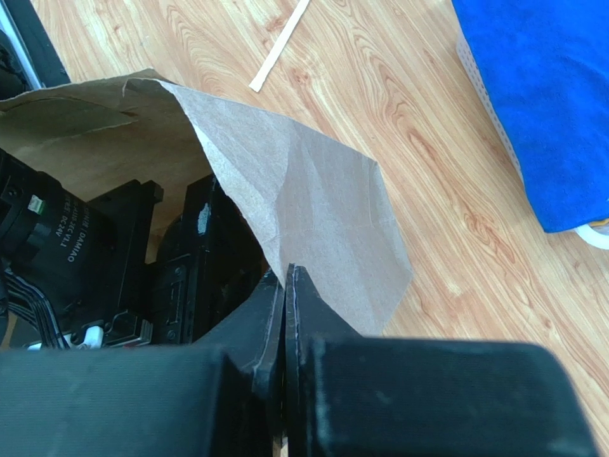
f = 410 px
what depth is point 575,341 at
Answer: 50.0 cm
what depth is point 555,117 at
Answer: 41.8 cm
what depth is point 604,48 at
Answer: 42.9 cm
